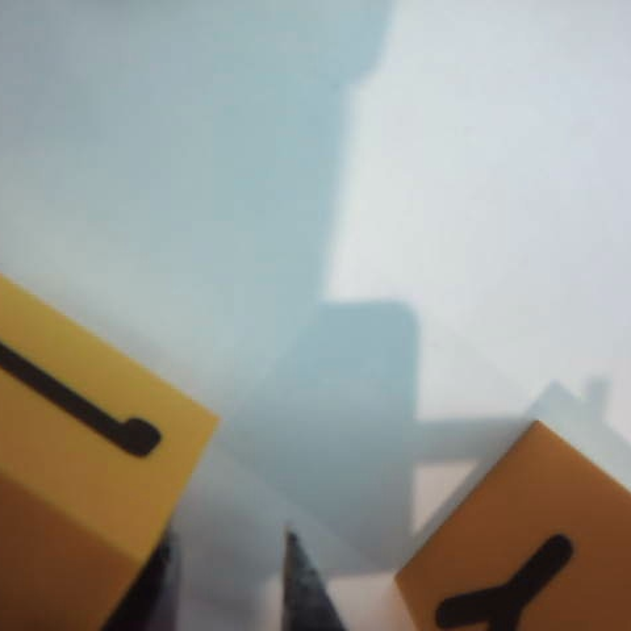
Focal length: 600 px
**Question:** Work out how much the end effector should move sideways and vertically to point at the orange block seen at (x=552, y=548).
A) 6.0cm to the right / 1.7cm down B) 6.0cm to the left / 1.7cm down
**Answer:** A

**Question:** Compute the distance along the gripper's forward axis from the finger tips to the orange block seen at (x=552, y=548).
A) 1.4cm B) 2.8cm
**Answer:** A

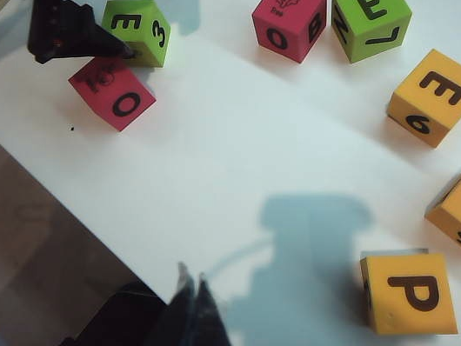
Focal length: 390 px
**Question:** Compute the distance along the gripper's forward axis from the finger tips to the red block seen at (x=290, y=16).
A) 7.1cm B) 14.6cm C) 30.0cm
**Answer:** C

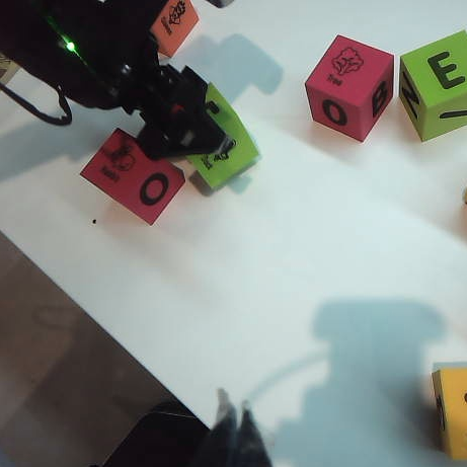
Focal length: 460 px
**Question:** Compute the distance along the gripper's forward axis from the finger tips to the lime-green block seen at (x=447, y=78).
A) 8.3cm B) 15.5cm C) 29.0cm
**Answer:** C

